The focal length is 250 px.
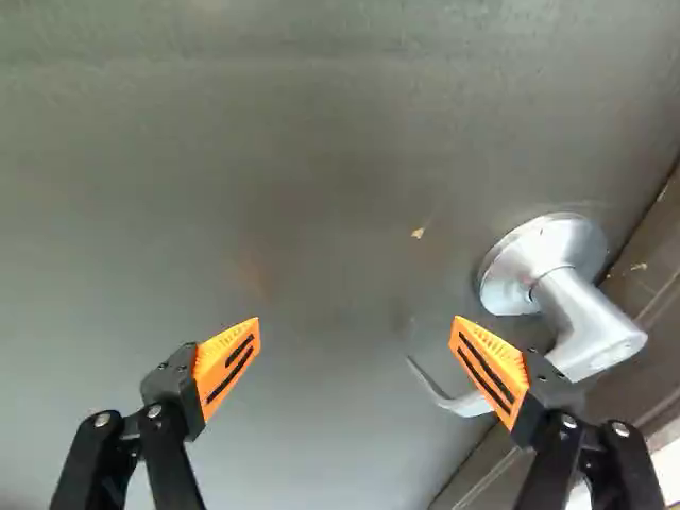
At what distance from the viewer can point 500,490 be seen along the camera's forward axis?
1.141 ft

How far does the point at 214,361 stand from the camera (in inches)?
5.13

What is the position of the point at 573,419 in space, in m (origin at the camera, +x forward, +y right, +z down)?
(0.101, 0.093, 0.063)

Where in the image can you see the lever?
[590, 324]

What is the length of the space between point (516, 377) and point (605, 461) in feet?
0.126

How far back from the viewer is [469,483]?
0.393 metres

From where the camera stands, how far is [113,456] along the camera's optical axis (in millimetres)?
97

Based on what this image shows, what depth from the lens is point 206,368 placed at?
12.5 cm

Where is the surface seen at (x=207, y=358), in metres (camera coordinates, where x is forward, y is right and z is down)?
(0.131, -0.074, 0.047)

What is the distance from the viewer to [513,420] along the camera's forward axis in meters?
0.113

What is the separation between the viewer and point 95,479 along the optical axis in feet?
0.261

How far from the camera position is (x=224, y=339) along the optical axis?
0.147m
